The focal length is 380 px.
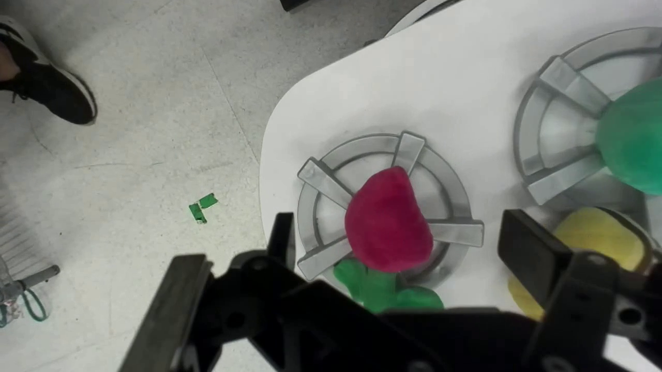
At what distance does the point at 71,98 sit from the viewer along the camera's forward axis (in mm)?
833

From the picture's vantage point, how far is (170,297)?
0.10 meters

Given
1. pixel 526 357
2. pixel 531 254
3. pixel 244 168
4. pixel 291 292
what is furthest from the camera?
pixel 244 168

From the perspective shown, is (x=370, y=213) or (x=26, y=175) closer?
(x=370, y=213)

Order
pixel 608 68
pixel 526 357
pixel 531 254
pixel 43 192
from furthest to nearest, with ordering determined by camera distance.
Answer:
1. pixel 43 192
2. pixel 608 68
3. pixel 531 254
4. pixel 526 357

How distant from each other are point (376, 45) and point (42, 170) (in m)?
1.00

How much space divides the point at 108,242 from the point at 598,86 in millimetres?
1024

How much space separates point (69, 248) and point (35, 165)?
223 millimetres

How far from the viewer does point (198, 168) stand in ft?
2.80

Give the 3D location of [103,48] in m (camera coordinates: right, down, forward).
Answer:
(-0.506, -0.309, 0.846)

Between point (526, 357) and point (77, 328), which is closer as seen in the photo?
point (526, 357)

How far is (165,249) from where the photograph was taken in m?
0.91

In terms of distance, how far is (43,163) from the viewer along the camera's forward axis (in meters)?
0.94

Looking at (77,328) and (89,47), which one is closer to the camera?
(89,47)

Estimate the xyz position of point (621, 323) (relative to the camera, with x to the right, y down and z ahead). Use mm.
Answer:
(87, 41, 114)

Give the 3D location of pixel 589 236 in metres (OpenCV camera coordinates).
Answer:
(0.159, 0.031, 0.234)

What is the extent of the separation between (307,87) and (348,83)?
33 millimetres

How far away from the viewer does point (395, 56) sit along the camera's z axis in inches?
11.14

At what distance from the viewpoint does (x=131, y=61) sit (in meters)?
0.84

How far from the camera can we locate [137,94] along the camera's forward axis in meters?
0.85

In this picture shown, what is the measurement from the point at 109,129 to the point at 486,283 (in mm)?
887

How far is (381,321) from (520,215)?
94 mm

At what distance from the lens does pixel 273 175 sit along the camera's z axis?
323 mm
